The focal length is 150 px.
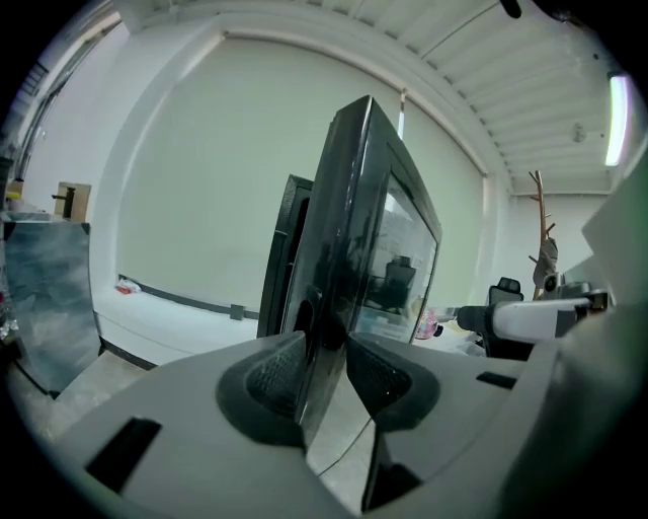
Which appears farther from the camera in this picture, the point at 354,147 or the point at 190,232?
the point at 190,232

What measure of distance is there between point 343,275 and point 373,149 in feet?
0.30

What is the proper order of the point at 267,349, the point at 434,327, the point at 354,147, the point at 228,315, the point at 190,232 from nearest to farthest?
the point at 267,349 < the point at 354,147 < the point at 190,232 < the point at 228,315 < the point at 434,327

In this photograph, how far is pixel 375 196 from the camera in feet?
0.33

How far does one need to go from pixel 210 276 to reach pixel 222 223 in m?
0.31

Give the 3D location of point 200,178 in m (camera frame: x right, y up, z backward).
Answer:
(-0.703, 0.438, -0.661)

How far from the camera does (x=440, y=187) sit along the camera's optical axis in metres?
1.20

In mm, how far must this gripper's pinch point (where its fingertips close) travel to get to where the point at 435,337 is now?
1617

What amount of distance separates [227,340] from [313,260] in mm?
860

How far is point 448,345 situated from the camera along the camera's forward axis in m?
1.10

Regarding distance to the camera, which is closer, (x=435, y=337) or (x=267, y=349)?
(x=267, y=349)

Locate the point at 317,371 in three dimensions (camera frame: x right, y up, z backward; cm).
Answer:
(-0.6, -8.3, -9.5)

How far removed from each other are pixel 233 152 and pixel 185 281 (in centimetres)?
79.9

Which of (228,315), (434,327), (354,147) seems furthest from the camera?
(434,327)

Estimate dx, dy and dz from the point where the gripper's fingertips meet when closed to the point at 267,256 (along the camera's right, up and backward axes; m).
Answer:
(-0.344, 0.054, -0.736)

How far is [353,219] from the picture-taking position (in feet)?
0.31

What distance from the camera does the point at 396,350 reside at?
0.07 metres

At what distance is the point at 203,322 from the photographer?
0.69 metres

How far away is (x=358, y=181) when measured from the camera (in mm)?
91

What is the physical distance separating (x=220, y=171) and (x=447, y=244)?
1.95 meters

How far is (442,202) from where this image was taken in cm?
123.0

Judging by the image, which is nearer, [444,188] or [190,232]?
[190,232]

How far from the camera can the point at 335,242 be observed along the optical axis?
9.2cm

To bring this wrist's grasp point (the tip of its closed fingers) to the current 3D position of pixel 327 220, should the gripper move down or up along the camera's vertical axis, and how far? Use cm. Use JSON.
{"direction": "up", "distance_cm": 7.7}

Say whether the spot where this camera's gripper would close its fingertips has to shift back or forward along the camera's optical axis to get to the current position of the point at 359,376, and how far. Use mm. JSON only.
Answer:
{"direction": "back", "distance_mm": 31}

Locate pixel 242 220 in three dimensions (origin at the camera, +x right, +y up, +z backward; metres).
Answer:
(-0.465, 0.203, -0.776)

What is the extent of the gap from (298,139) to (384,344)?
1.08m
